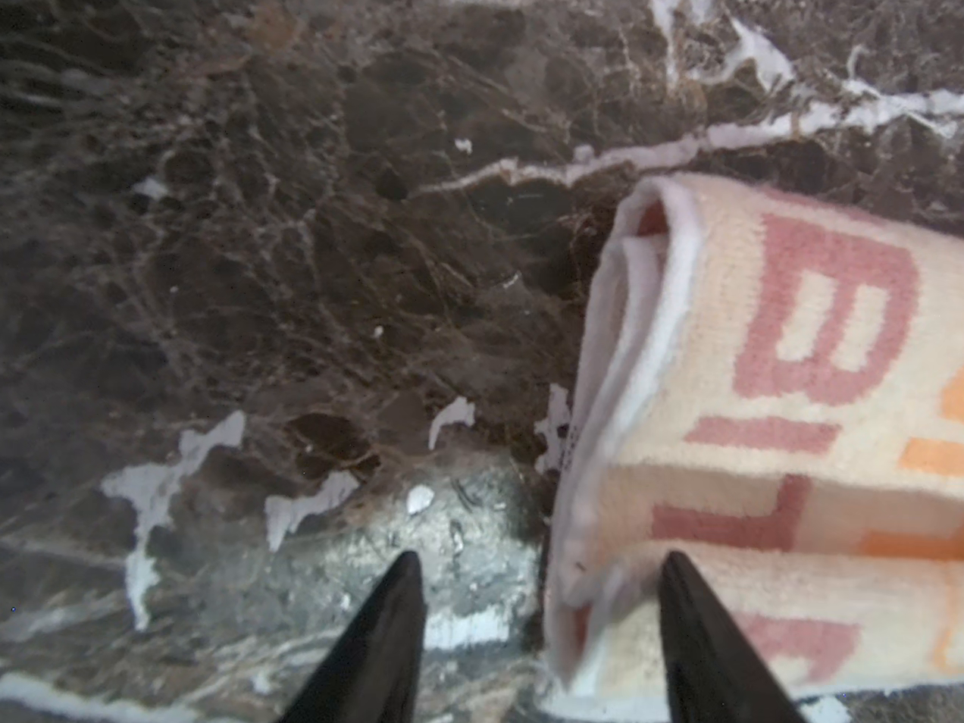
Question: does the towel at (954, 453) fall within 5 centimetres of gripper tips
Answer: no

